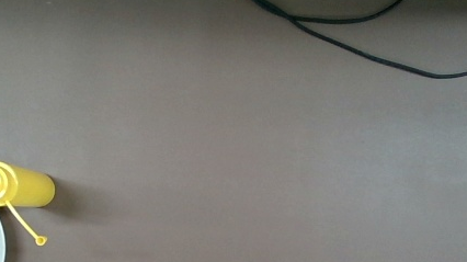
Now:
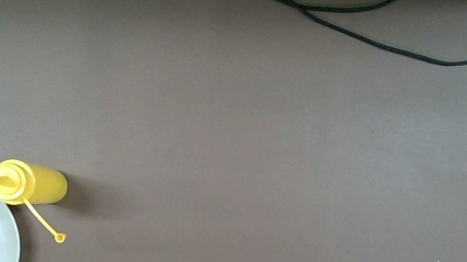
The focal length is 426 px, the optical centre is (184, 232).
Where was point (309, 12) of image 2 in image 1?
[300, 23]
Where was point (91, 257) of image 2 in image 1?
[77, 261]
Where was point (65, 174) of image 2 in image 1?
[53, 178]
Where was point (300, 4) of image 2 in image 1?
[291, 15]
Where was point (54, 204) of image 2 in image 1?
[41, 208]
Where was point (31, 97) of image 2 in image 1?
[21, 101]
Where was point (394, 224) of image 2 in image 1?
[383, 235]
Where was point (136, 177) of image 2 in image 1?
[124, 182]
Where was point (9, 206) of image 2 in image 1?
out of view
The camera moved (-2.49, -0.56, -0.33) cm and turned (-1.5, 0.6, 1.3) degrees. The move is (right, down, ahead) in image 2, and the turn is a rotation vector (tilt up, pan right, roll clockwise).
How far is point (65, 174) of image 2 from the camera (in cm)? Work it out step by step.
Same point in image 1: (53, 178)
Lens distortion: small
Corrected for the turn = (53, 178) rotated by (1.5, -0.6, -1.3) degrees = (46, 169)
Disparity in x = 46 - 65 = -19 px
Pixels from centre = 46 - 184 = -138 px
Depth = (focal length · move right - pixels from centre · move ahead) / disparity = (426 · (-2.49) - (-138) · (-0.33)) / (-19) = (-1060.74 - 45.54) / (-19) = -1106.28 / (-19) = 58.2 cm
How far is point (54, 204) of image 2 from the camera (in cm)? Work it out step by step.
Same point in image 1: (41, 208)
Lens distortion: small
Corrected for the turn = (41, 208) rotated by (1.5, -0.6, -1.3) degrees = (35, 200)
Disparity in x = 35 - 54 = -19 px
Pixels from centre = 35 - 184 = -149 px
Depth = (focal length · move right - pixels from centre · move ahead) / disparity = (426 · (-2.49) - (-149) · (-0.33)) / (-19) = (-1060.74 - 49.17) / (-19) = -1109.91 / (-19) = 58.4 cm
